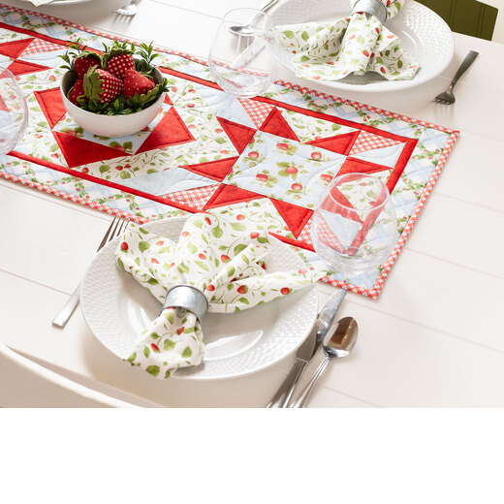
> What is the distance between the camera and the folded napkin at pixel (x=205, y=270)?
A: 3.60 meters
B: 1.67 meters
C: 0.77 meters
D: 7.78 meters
B
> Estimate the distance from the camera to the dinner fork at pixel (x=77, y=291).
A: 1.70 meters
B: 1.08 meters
A
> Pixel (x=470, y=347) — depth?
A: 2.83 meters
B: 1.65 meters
B
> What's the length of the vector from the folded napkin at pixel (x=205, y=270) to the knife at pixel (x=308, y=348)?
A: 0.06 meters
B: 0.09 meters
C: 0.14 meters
C
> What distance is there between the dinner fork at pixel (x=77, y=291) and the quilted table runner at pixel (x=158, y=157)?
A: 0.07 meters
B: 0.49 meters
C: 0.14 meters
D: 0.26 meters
D
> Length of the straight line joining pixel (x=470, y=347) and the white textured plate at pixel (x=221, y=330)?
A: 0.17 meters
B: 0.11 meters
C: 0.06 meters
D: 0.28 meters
D
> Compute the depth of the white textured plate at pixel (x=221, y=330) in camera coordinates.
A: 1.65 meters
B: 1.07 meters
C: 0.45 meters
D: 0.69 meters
A
